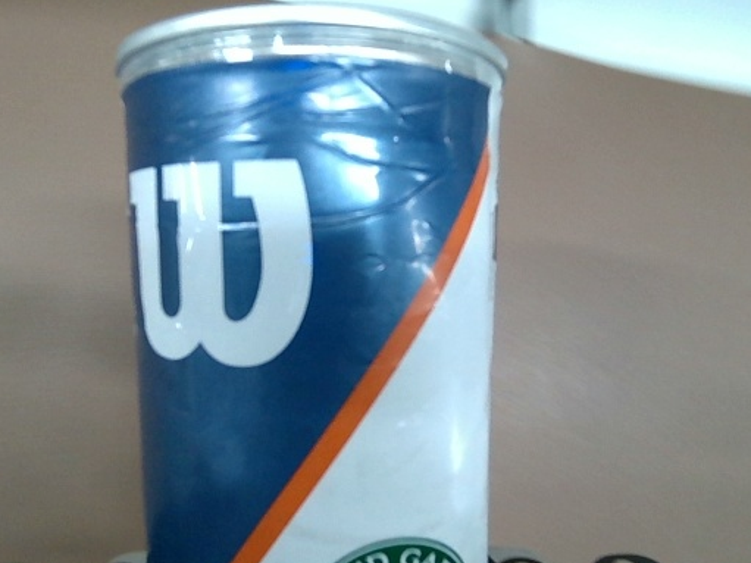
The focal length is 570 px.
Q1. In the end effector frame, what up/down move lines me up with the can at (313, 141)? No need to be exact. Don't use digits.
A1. nine centimetres up

